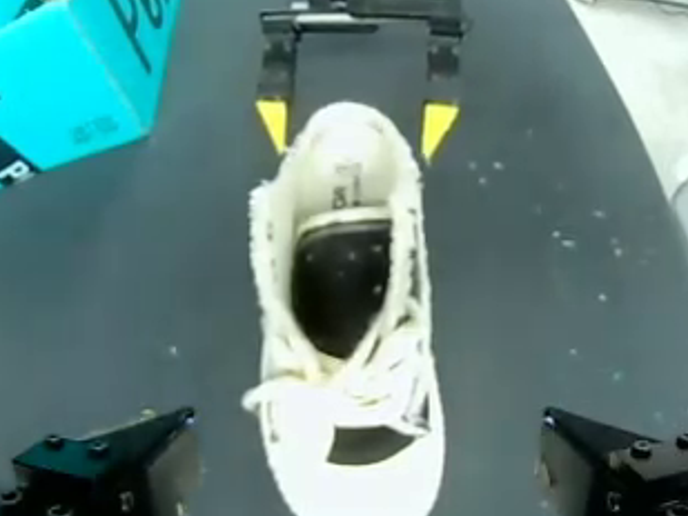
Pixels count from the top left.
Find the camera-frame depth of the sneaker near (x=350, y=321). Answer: 21.4 cm
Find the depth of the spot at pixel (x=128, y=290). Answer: 31.4 cm
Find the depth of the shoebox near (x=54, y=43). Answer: 26.1 cm
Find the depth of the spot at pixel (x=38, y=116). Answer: 31.5 cm
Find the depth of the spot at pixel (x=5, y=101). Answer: 28.8 cm
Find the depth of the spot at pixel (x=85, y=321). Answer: 30.7 cm
